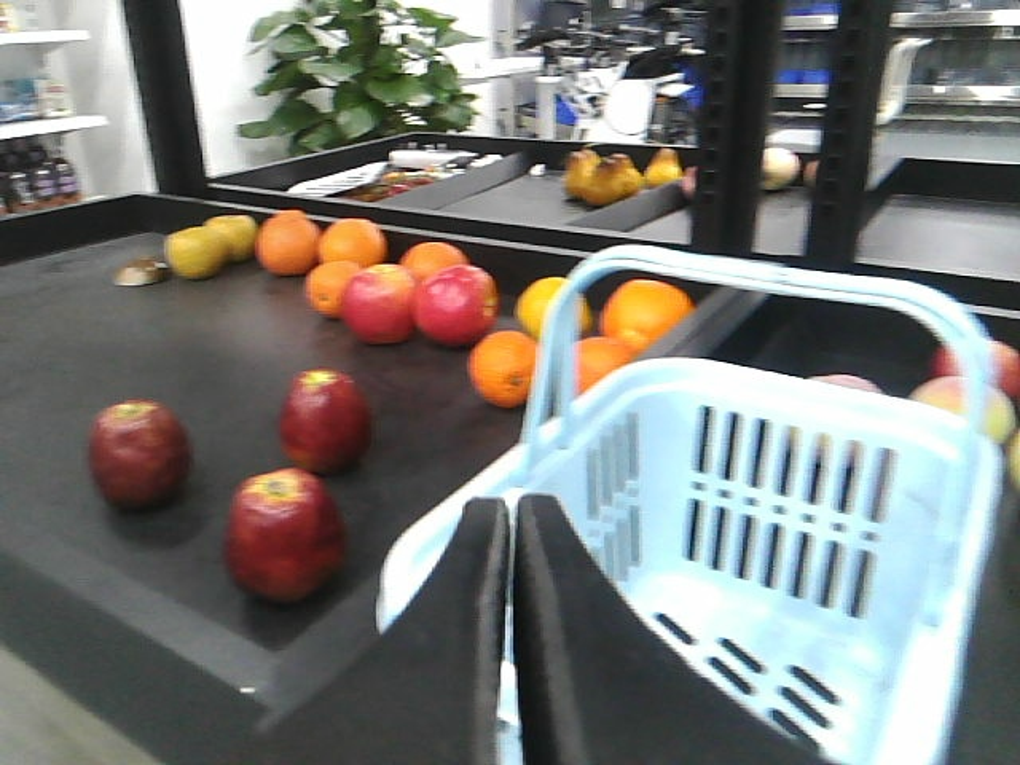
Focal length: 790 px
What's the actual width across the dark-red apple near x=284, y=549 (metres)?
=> 0.073 metres
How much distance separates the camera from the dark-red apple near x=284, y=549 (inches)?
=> 19.2 inches
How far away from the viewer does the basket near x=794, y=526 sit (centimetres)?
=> 47.0 centimetres
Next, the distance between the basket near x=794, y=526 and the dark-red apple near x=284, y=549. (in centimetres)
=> 30.8 centimetres
